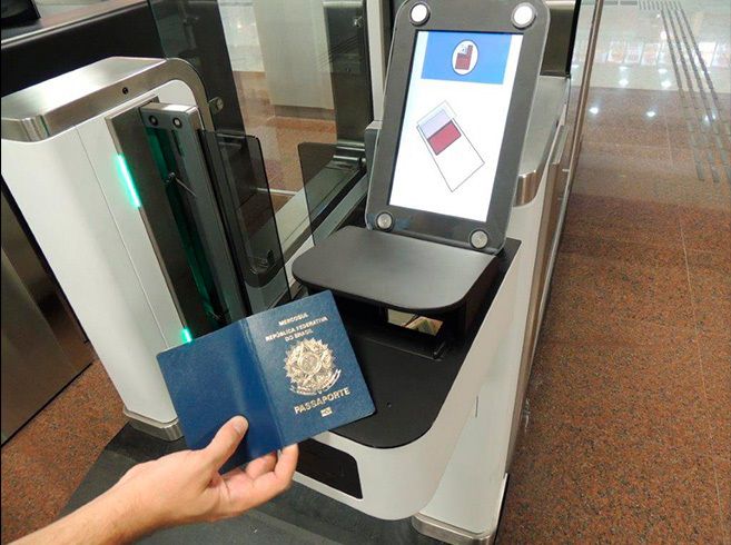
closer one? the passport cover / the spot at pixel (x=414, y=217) the passport cover
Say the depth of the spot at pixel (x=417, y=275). 74.5 cm
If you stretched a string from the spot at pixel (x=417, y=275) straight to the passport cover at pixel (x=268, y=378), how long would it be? 17.7 cm
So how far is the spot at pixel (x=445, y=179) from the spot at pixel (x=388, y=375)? 22.1 cm
